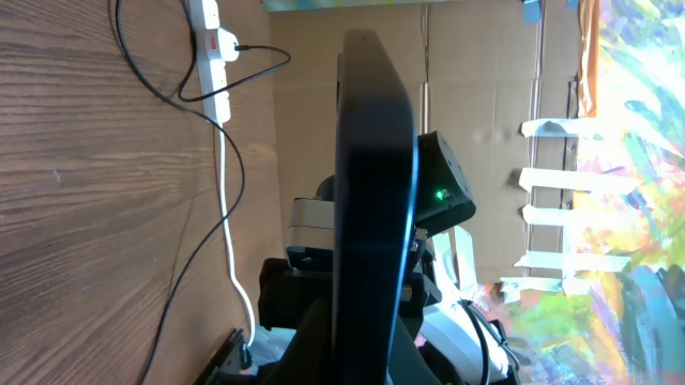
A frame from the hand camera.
In camera coordinates, the surface at <617, 200> has a depth of 1003 millimeters.
In camera coordinates, the surface at <610, 95> has a depth of 958 millimeters.
In camera coordinates, the surface at <71, 56> has a depth of 336 millimeters.
In camera coordinates, the surface at <349, 199> has a depth of 46 millimeters.
In camera coordinates, the surface at <617, 55> has a depth of 940 millimeters.
In camera coordinates, the surface at <410, 36> has a depth of 976 millimeters.
The segment joining the surface at <610, 95> and the surface at <534, 136> has a length of 226 millimeters.
